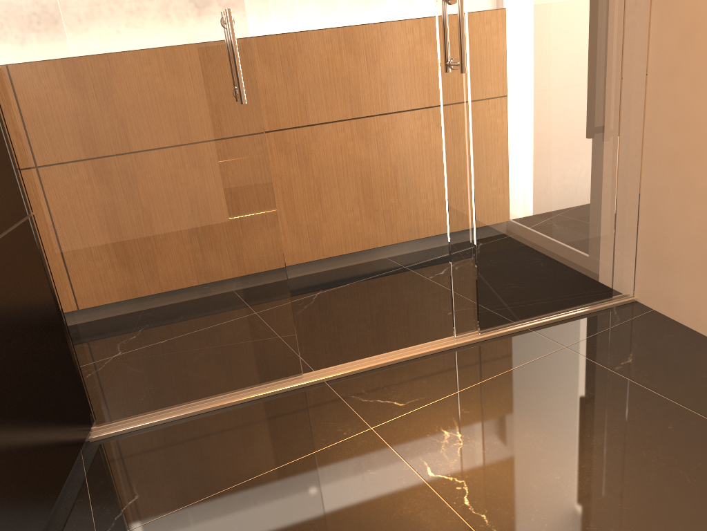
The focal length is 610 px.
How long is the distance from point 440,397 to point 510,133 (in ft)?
3.76

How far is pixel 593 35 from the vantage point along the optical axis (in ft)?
8.44

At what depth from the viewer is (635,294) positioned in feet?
10.1

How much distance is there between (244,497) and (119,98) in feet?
4.71

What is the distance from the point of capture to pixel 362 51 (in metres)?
3.54

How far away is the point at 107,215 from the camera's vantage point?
88.4 inches

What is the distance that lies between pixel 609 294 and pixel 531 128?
3.23 ft

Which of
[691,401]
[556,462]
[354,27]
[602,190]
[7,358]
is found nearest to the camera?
[7,358]

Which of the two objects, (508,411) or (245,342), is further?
(245,342)

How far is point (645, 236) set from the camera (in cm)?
294

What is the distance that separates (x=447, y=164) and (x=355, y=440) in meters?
1.19

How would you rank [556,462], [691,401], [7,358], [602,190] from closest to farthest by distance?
[7,358]
[556,462]
[691,401]
[602,190]

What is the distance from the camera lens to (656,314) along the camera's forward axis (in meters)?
2.93

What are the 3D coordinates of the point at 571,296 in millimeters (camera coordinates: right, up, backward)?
(1057, -152, -2972)

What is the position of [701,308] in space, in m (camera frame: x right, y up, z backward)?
(1.53, -0.19, -2.70)

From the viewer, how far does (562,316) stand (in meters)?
2.98

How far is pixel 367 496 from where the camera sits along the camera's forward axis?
2.00 metres

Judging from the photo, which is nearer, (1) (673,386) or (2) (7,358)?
(2) (7,358)

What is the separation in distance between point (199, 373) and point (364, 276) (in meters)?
1.48

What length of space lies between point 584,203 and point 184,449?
6.67 ft

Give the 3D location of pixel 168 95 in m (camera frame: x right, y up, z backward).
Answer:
(-0.66, 0.61, -2.18)

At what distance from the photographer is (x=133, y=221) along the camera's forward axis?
2.28 meters
